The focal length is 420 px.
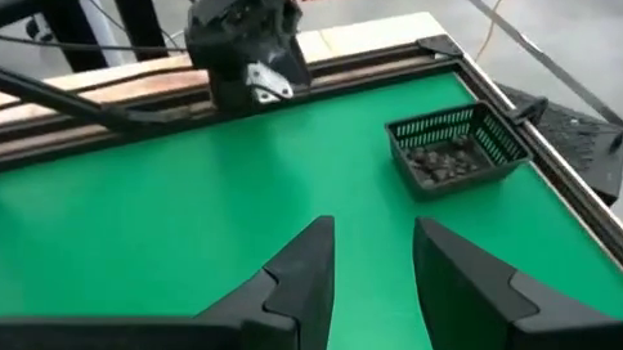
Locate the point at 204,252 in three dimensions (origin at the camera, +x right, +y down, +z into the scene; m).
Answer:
(-0.126, 0.091, 0.502)

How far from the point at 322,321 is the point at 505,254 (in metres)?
0.474

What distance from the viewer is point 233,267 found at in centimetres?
48.8

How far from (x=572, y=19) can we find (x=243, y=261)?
269.7 cm

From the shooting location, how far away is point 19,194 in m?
0.563

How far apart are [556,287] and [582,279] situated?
35 mm

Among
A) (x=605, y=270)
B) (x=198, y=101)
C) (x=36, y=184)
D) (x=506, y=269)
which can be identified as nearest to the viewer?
(x=506, y=269)

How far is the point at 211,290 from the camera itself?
0.471m

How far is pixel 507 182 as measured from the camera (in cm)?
56.2

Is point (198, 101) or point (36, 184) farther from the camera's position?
point (198, 101)

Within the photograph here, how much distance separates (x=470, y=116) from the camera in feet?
1.892

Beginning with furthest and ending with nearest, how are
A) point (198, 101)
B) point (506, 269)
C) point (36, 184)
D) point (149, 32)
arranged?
point (149, 32) > point (198, 101) > point (36, 184) > point (506, 269)

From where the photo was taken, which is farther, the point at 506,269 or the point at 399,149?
the point at 399,149

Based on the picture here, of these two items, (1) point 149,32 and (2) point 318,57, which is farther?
(1) point 149,32

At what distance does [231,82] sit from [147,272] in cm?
27.4

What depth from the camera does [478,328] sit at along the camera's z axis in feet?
0.217

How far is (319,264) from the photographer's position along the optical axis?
0.077 meters

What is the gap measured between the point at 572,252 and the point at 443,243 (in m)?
0.505

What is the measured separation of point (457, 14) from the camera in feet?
7.918

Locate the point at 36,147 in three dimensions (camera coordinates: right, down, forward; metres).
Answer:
(-0.384, -0.039, 0.600)

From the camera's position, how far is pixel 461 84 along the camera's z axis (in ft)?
2.294

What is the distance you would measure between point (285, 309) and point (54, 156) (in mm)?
645

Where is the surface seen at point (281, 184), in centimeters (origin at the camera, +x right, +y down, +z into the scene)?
(-4.0, 1.3, 56.7)
